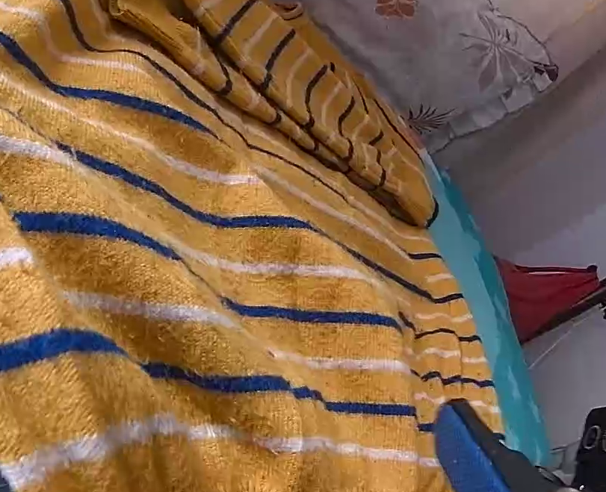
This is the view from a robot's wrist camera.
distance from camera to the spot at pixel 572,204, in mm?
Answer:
about 1099 millimetres
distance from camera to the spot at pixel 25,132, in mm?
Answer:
about 109 millimetres
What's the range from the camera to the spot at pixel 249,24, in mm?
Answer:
about 291 millimetres
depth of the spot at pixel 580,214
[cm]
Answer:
about 111.4 centimetres
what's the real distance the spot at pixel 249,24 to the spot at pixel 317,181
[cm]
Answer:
about 12.3 centimetres
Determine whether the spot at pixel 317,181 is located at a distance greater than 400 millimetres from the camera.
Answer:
no
